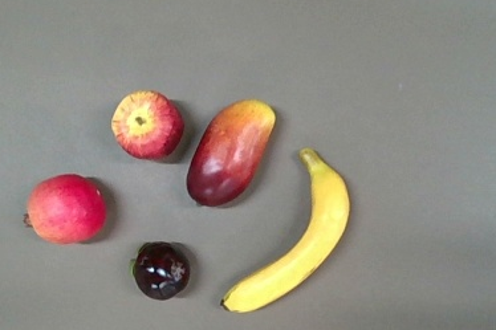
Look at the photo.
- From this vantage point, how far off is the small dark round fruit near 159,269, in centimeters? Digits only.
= 52.9
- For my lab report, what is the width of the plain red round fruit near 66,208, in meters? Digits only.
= 0.079
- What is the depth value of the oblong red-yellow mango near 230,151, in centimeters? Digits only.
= 50.8
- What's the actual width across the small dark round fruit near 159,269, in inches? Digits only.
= 2.3
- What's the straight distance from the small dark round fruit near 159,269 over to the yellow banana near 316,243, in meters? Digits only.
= 0.162
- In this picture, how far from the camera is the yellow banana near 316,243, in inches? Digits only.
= 20.5
